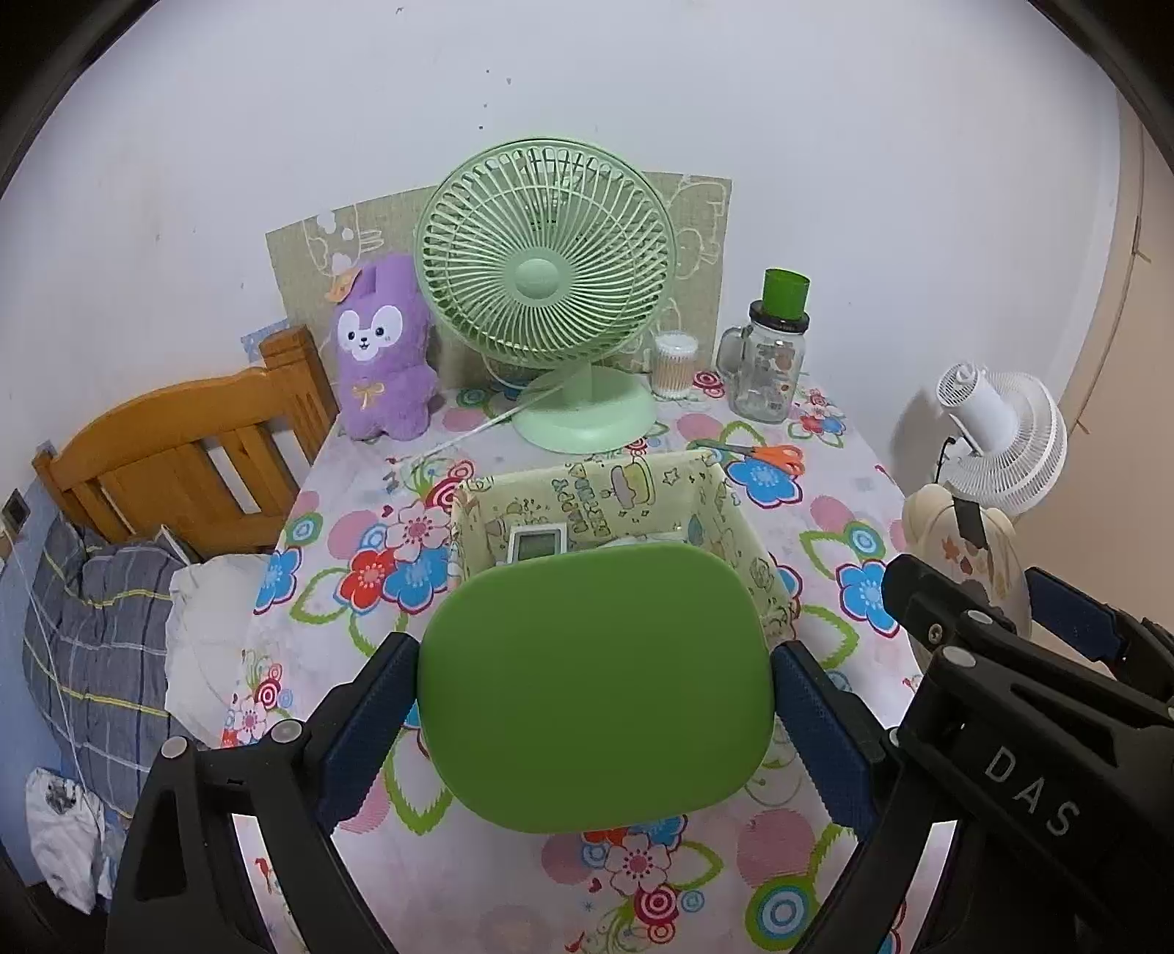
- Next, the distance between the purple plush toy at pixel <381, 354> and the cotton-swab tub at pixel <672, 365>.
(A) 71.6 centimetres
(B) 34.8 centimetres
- B
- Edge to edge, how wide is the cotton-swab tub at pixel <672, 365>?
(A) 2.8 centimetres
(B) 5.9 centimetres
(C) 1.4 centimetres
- B
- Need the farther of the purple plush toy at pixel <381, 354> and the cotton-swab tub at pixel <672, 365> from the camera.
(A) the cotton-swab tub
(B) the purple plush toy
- A
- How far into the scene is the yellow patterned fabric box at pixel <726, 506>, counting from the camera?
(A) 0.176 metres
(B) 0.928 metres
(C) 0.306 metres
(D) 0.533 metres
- C
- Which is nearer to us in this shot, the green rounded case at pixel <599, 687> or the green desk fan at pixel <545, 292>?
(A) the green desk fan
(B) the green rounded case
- B
